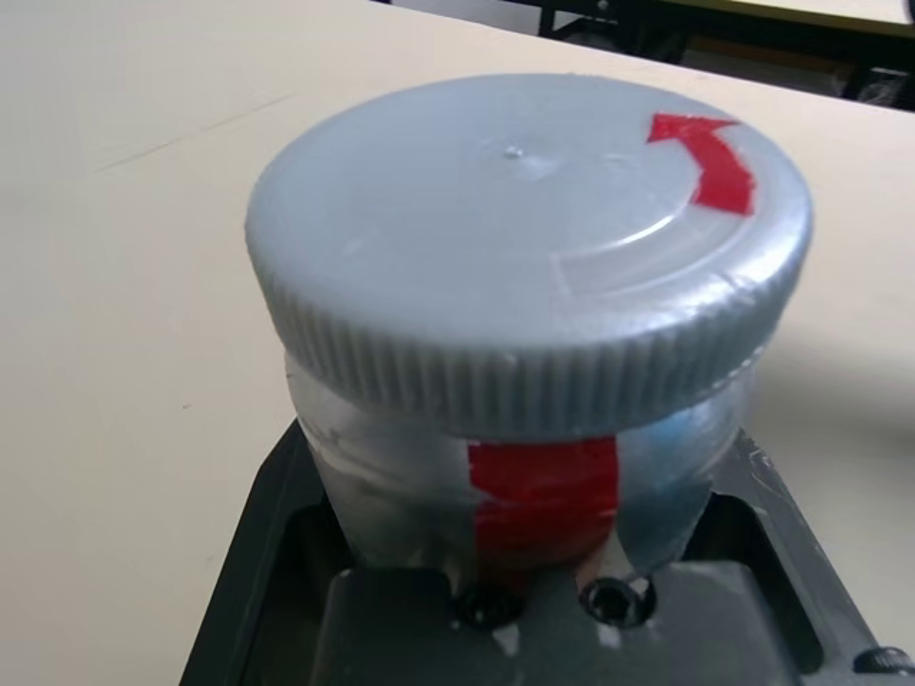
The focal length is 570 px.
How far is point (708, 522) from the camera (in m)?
0.082
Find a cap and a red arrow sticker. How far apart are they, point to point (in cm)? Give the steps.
Cap: at (519, 256), depth ≈ 5.6 cm
Red arrow sticker: at (725, 182), depth ≈ 6.3 cm
Difference in the image plane ≈ 2.6 cm
Depth difference = 6.3 - 5.6 = 0.7 cm
Straight-line distance = sqrt(difference in the image plane^2 + depth difference^2) = sqrt(2.6^2 + 0.7^2) = 2.7 cm
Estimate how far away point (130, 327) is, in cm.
27.7
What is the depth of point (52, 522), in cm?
20.1
